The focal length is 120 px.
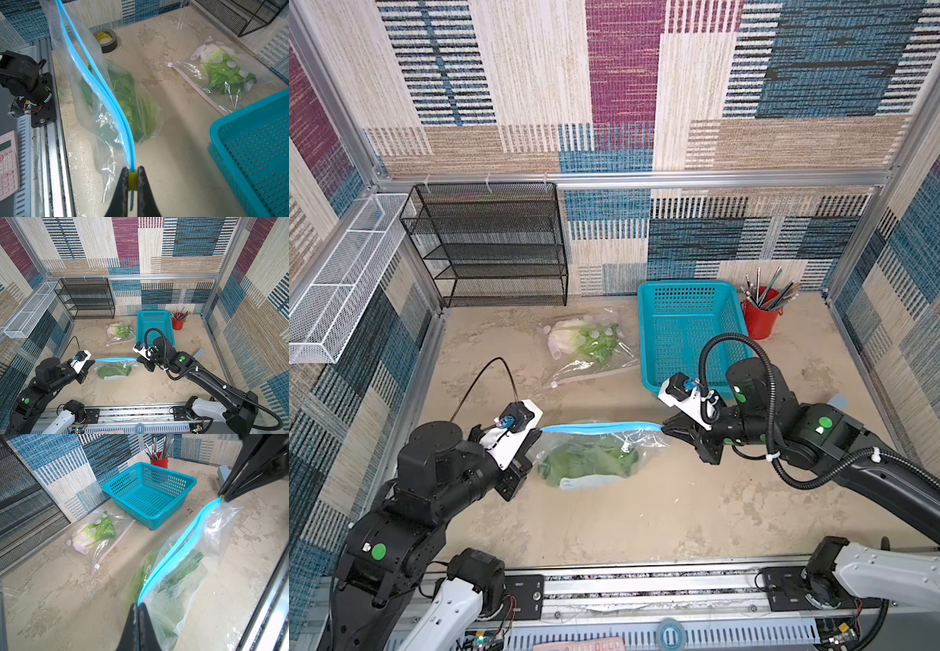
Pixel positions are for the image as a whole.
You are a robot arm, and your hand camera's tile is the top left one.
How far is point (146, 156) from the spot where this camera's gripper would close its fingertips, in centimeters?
24.4

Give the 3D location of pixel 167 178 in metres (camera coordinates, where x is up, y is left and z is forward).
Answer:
(-0.161, -0.054, 0.310)

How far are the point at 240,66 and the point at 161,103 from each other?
238 millimetres

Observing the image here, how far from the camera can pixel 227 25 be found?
548mm

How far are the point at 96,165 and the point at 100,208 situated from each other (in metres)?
0.086

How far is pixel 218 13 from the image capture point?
568 millimetres

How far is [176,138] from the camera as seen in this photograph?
35.5 cm

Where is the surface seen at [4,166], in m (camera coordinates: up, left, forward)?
(-0.139, 0.361, 0.277)

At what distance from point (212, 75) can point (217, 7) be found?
0.392 m

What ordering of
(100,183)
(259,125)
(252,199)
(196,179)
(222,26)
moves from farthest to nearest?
(222,26)
(259,125)
(196,179)
(100,183)
(252,199)

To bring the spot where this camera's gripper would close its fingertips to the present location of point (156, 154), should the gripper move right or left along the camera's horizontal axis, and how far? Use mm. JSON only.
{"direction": "right", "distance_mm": 39}

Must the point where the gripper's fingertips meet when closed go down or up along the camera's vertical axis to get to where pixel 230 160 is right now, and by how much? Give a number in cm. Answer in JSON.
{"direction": "down", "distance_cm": 3.9}

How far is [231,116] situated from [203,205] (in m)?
0.200

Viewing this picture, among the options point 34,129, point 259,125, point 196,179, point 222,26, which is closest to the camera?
point 196,179

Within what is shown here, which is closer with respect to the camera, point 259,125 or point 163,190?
point 163,190

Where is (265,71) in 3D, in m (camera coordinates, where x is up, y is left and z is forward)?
(0.127, -0.438, 0.495)

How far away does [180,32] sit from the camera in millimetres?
562

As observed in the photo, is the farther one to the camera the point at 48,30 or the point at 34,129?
the point at 48,30

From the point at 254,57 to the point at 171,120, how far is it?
0.439 meters

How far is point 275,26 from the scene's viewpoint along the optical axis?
45.6 centimetres

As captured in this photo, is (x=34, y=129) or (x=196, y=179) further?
(x=34, y=129)

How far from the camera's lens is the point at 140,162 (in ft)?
1.052

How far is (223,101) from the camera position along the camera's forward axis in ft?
1.359

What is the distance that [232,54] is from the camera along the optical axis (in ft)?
1.328

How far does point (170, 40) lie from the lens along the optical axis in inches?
21.15

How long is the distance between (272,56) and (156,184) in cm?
58.0

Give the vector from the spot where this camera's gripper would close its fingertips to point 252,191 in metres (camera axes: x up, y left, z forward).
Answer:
(-0.076, -0.185, 0.126)
